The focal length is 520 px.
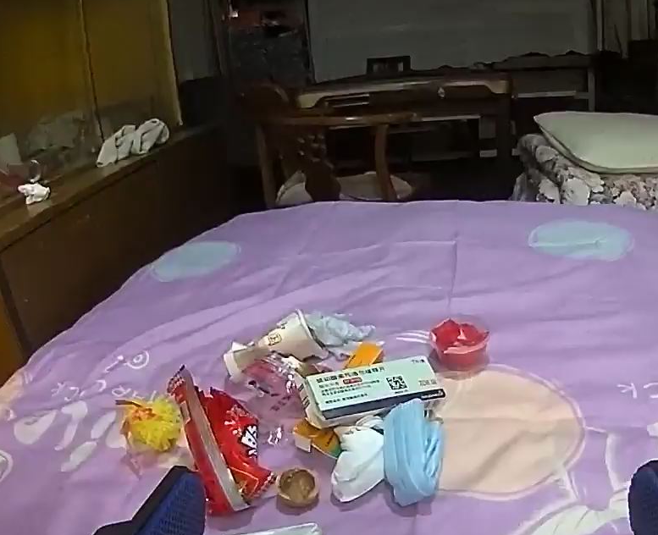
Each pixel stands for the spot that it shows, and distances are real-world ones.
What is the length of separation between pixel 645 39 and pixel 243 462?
3232mm

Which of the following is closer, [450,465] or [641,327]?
[450,465]

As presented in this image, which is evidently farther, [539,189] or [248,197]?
[248,197]

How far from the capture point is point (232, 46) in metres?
3.552

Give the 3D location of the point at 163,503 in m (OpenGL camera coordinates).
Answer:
(-0.035, -0.046, -0.093)

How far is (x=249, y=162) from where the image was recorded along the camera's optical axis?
1.726 m

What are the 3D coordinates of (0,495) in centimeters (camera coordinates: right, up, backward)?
(-32.0, -19.7, -38.5)

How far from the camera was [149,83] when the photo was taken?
164.4cm

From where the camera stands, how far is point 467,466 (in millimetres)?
344

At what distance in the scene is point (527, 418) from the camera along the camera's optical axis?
379mm

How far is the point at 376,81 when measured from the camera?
204.6cm

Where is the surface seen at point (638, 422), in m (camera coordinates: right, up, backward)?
(0.241, -0.120, -0.345)

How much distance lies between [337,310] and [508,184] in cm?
171.5

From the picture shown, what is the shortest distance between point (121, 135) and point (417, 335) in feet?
3.196

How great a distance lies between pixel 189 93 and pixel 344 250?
2.306 metres

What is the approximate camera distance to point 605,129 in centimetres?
136.8

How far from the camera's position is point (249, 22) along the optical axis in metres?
3.471

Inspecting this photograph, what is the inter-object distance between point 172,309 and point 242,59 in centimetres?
331.4

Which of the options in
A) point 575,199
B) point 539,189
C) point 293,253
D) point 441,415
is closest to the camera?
point 441,415

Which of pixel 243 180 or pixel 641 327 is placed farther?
pixel 243 180

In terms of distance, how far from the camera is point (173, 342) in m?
0.586

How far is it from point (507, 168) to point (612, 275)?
1640mm

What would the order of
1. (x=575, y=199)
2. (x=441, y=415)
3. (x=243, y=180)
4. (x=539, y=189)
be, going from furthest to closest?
1. (x=243, y=180)
2. (x=539, y=189)
3. (x=575, y=199)
4. (x=441, y=415)
